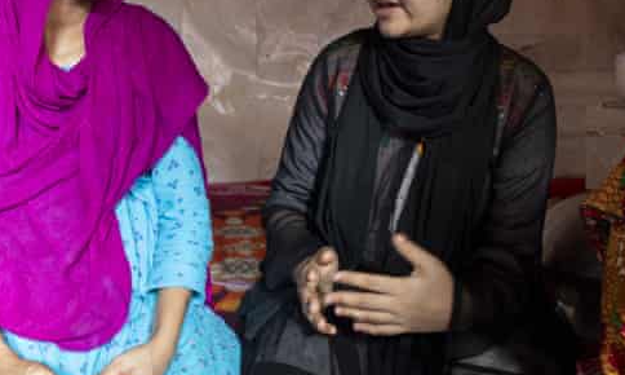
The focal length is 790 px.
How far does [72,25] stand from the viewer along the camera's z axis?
1356 mm

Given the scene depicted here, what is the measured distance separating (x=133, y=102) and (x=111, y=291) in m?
0.32

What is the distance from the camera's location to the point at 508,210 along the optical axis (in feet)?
4.69

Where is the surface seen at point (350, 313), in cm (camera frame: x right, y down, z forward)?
(6, 19, 122)

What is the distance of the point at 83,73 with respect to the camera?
1291 mm

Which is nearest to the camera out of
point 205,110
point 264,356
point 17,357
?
point 17,357

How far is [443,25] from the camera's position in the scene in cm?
146

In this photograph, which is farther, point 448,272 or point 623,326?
point 623,326

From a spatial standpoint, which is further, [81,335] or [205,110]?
[205,110]

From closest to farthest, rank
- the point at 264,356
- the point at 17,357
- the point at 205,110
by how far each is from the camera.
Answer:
the point at 17,357
the point at 264,356
the point at 205,110

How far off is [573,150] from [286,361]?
3150 millimetres

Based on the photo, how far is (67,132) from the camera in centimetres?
125

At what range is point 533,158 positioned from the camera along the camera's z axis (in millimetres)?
1435

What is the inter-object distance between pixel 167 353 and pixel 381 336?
0.36m

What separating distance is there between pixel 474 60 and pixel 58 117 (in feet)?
2.39

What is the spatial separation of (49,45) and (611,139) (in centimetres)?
268

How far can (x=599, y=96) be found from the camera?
4.14 meters

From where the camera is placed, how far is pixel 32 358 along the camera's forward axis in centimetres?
120

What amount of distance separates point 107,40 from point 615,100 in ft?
9.59

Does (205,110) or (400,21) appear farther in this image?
(205,110)

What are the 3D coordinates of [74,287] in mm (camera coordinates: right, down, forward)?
(-373, 157, 1222)

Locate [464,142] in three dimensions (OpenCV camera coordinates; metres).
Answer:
(0.27, -0.08, 1.41)

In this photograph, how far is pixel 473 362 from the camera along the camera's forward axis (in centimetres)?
139
